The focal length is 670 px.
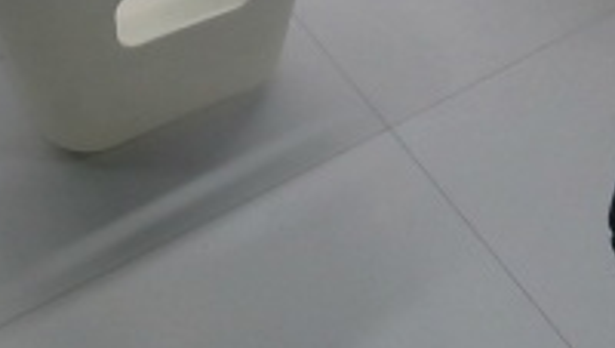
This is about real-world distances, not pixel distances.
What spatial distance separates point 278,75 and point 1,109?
9.7 cm

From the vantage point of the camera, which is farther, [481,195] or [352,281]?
[481,195]

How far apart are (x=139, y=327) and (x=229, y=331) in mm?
25

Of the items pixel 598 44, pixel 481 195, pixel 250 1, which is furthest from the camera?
pixel 598 44

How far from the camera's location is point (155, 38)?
175mm

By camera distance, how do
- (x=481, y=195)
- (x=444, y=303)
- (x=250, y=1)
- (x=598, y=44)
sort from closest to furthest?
(x=250, y=1)
(x=444, y=303)
(x=481, y=195)
(x=598, y=44)

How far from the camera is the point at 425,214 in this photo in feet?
0.72

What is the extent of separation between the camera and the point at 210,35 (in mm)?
187

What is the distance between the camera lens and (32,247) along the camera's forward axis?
194mm

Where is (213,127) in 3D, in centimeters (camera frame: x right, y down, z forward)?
(-3.2, -1.6, 22.5)

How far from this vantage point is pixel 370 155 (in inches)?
9.03

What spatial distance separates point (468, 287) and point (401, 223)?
0.03 meters

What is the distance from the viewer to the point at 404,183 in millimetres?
226

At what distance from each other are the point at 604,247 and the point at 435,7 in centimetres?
11.0

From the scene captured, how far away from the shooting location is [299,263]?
205mm

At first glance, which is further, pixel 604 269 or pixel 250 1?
pixel 604 269

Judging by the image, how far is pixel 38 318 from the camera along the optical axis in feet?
0.60

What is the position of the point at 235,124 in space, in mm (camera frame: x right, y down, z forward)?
(-25, -17, 228)

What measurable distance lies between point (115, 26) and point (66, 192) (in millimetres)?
68

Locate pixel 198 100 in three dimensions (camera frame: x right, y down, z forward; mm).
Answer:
(-36, -24, 216)

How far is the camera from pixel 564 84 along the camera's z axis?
258 mm

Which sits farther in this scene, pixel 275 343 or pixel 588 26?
pixel 588 26

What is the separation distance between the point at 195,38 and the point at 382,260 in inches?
3.48
